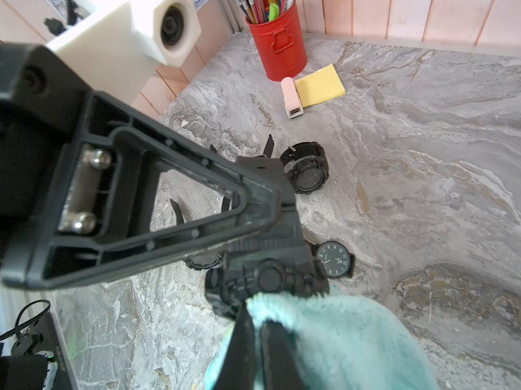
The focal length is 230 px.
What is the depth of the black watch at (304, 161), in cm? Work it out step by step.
Actual size: about 7.6 cm
Edges: (298, 143), (315, 190)
Size in pixels = sqrt((315 - 298)^2 + (190 - 143)^2) = 50 px
Depth = focal length * actual size / size in pixels = 230 * 7.6 / 50 = 35.0 cm
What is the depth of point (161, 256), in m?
0.084
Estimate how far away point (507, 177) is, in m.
0.266
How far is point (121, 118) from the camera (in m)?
0.093
